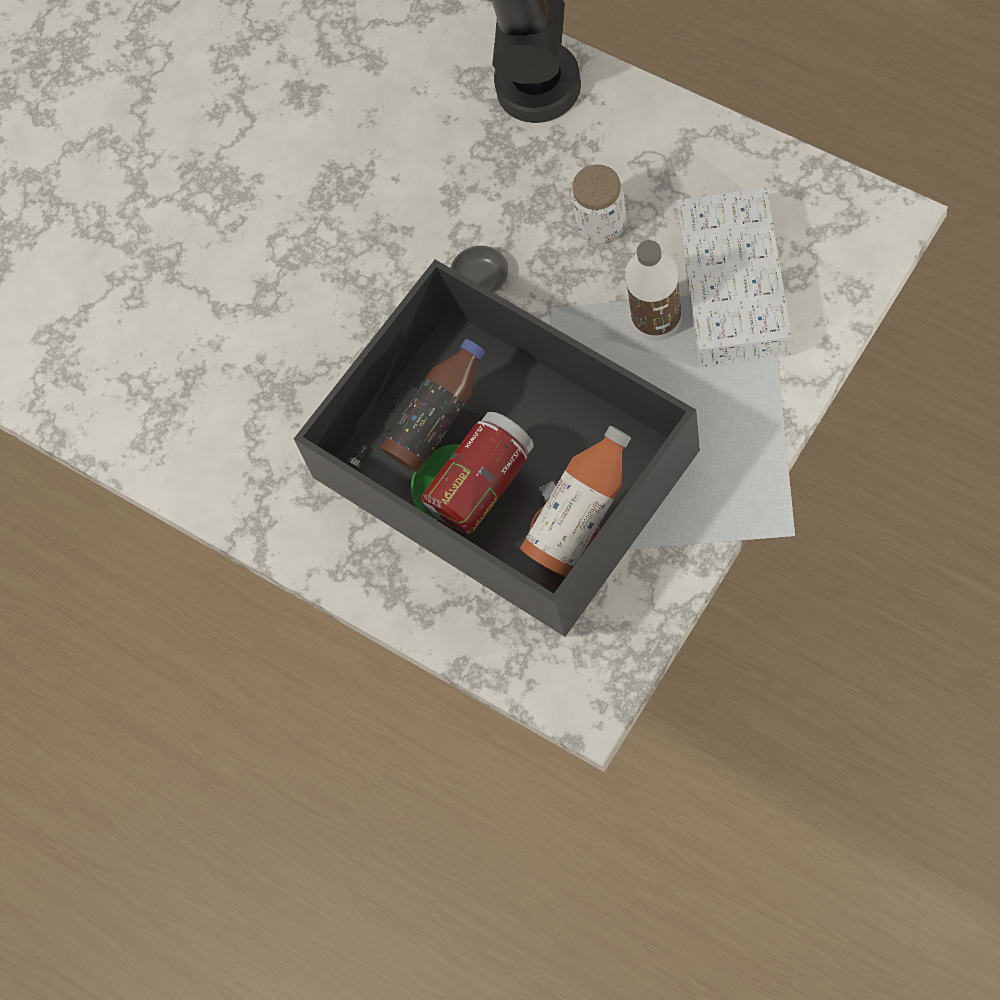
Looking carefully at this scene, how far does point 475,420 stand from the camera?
2765 mm

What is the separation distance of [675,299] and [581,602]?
0.411m

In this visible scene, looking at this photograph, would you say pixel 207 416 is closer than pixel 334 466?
No

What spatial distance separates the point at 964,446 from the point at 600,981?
1.101 meters

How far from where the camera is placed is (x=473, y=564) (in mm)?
2627

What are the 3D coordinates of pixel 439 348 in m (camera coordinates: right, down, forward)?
(-0.080, -0.199, 2.823)

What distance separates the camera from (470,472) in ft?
8.601

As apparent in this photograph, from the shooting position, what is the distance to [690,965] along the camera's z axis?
337.8 cm

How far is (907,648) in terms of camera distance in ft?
11.614

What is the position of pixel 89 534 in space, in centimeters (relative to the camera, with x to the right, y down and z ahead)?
(-72.9, 6.1, 380.8)

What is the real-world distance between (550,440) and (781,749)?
97.4cm

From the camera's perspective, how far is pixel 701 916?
340.6 centimetres

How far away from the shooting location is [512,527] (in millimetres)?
2708

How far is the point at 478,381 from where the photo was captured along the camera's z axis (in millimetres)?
2796

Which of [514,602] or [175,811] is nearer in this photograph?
[514,602]

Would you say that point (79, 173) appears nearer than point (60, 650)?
Yes

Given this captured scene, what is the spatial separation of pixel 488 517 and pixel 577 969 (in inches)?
39.40
